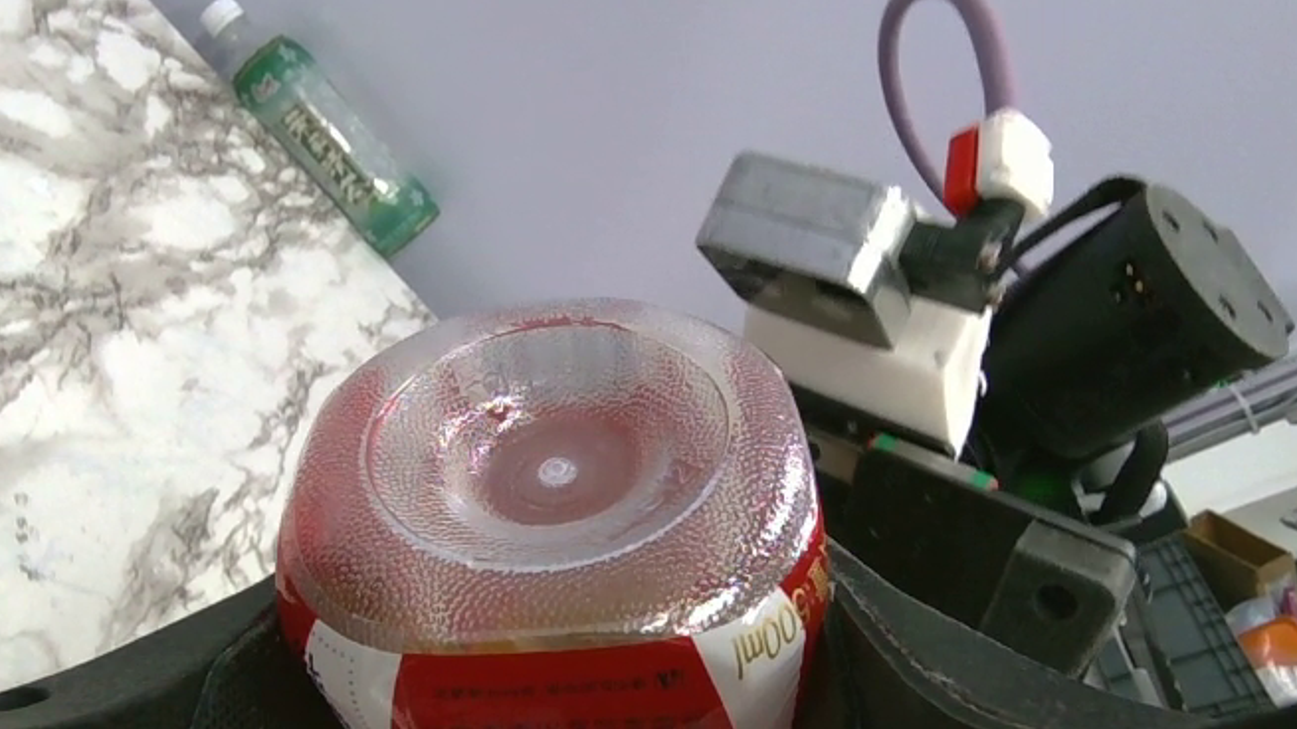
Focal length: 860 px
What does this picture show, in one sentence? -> A gripper holds a bottle with a red and white label, base toward the camera, with a marble-patterned surface, another bottle and some robot hardware behind it.
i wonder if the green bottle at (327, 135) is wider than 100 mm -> no
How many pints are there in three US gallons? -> There are 24 US pints in three US gallons.
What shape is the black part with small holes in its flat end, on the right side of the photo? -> Cylindrical
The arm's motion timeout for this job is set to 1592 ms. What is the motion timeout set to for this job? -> The motion timeout is set to 1592 ms.
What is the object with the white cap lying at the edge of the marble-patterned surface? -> A green-labelled drink bottle
